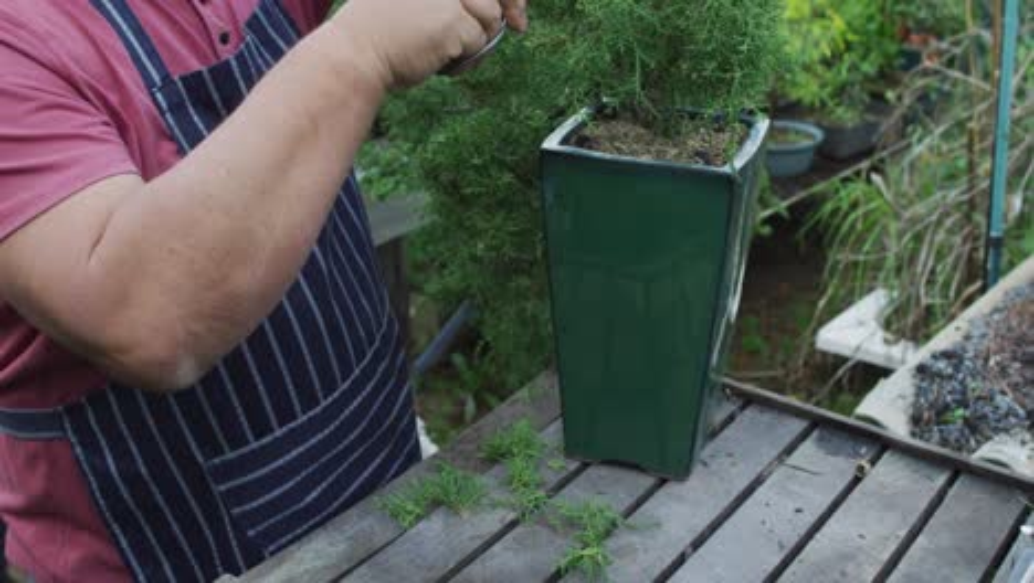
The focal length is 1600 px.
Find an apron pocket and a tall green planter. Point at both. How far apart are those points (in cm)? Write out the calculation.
Apron pocket: pixel (323, 456), depth ≈ 128.8 cm
Tall green planter: pixel (644, 292), depth ≈ 120.1 cm
Difference across the image ≈ 28.4 cm
Depth difference = 128.8 − 120.1 = 8.7 cm
Straight-line distance = √(difference across the image² + depth difference²) = √(28.4² + 8.7²) = 29.7 cm
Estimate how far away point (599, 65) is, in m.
1.191
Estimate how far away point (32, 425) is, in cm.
120.6
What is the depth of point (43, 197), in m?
0.995
